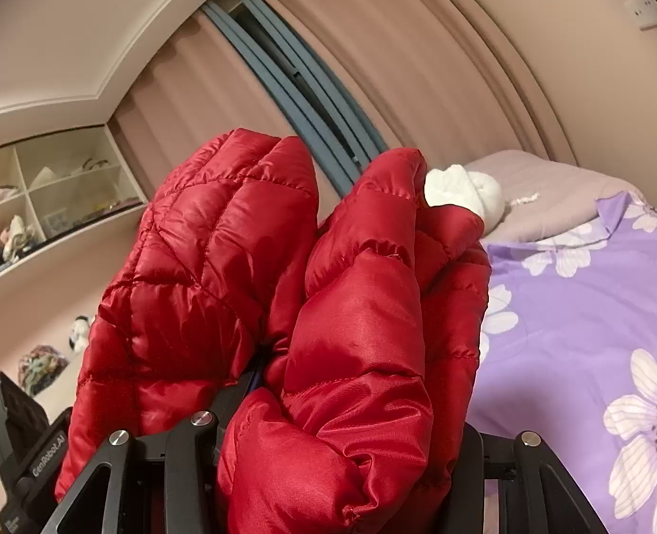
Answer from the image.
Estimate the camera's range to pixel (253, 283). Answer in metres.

roughly 0.096 m

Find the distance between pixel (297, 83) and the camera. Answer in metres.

roughly 1.207 m

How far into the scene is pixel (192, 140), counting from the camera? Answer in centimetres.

roughly 143.1 cm

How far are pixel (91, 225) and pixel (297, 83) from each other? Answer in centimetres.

roughly 128.6 cm

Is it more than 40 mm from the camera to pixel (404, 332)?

yes

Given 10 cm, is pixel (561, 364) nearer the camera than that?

no

